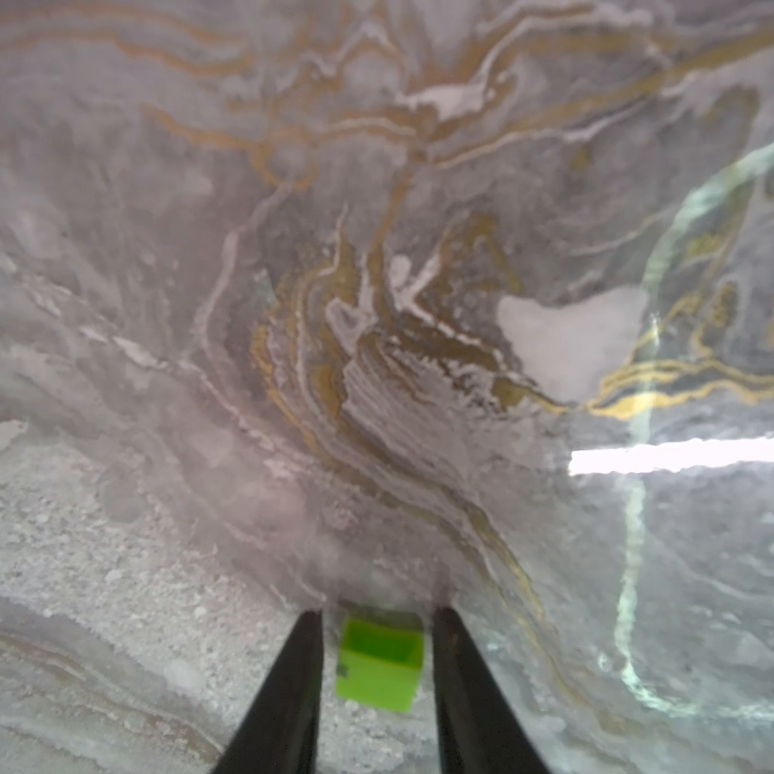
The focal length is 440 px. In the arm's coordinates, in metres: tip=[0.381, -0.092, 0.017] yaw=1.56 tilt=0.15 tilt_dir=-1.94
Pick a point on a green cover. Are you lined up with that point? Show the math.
Green cover: pixel (380, 664)
Going straight down, the gripper lands at: (379, 630)
Offset right in the image ~ 0.001 m
Offset up in the image ~ -0.005 m
Image right, in the arm's axes = (cos(yaw), sin(yaw)) = (cos(1.56), sin(1.56)) = (0.011, 1.000)
Image up, in the arm's axes = (-sin(yaw), cos(yaw)) = (-1.000, 0.011)
Move = offset right * image right + offset up * image up = 0.001 * (0.011, 1.000) + (-0.005) * (-1.000, 0.011) = (0.005, 0.001) m
Goal = tip + move = (0.381, -0.092) + (0.005, 0.001) = (0.386, -0.091) m
Length of the move = sqrt(0.005**2 + 0.001**2) = 0.005 m
Lined up (within 0.02 m)? 0.005 < 0.02, so yes
